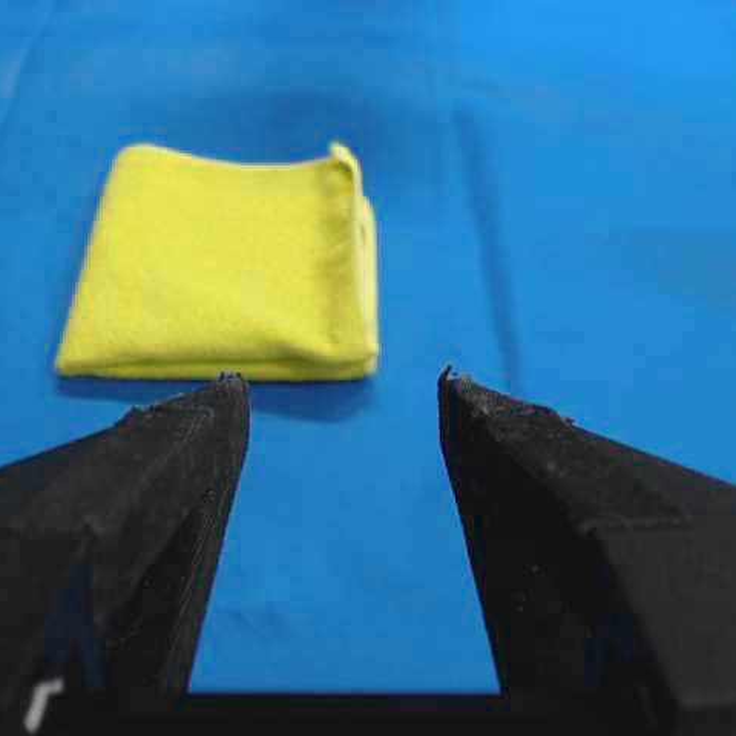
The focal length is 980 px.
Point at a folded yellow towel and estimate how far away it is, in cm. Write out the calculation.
Position in the image: (224, 266)
Edge pixels: (83, 262), (376, 262)
Apparent span = 376 - 83 = 293 px
True span ≈ 14.3 cm
Depth = focal length · true span / apparent span = 980 · 14.3 / 293 = 47.8 cm
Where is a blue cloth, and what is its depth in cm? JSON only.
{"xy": [584, 230], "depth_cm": 53.4}
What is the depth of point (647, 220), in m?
0.544
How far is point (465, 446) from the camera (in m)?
0.137
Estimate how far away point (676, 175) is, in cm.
57.6
